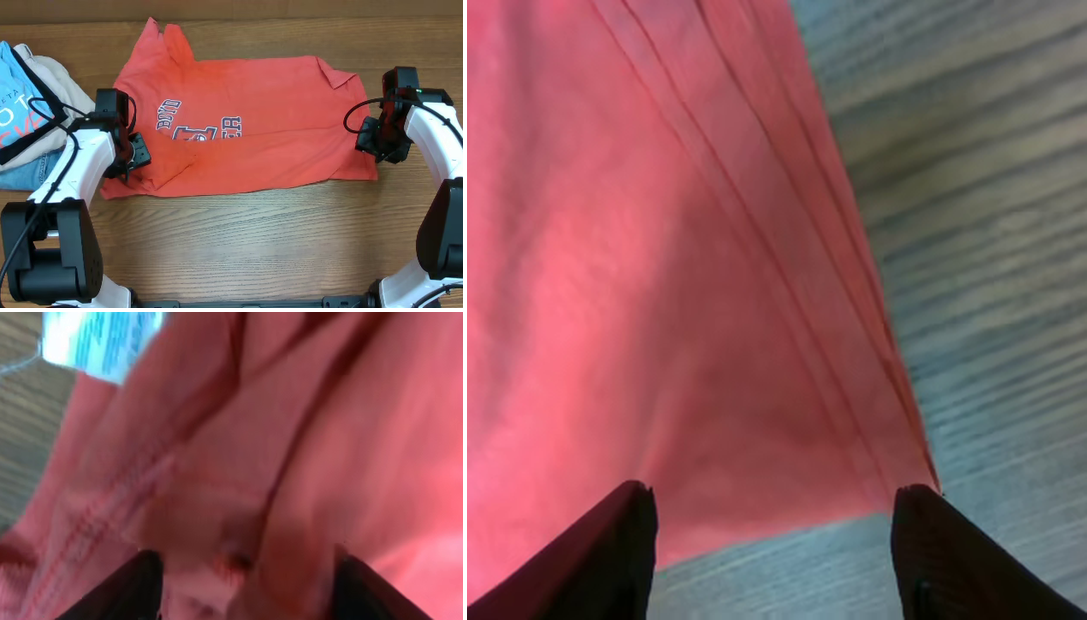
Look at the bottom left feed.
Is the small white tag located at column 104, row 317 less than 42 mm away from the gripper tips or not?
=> nope
